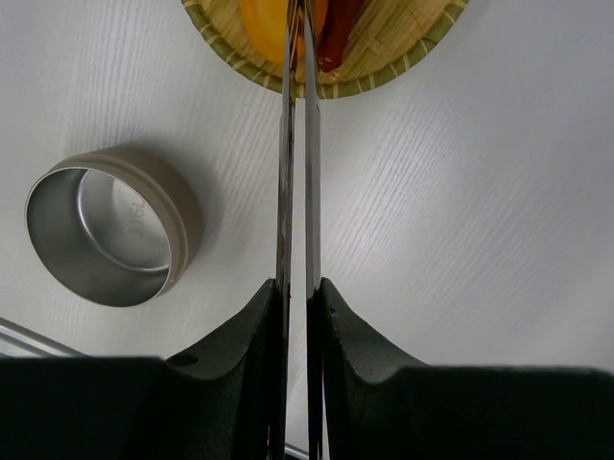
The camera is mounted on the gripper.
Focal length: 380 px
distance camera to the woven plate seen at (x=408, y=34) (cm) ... 21.5
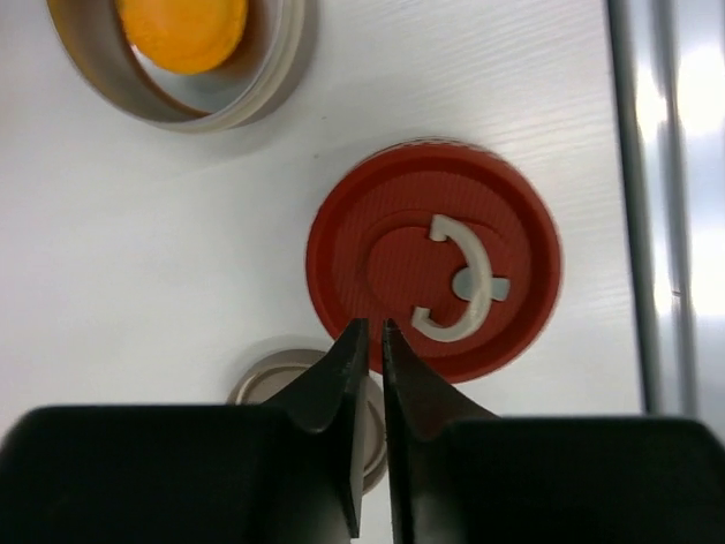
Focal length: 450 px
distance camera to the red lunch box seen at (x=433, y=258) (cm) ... 20.0
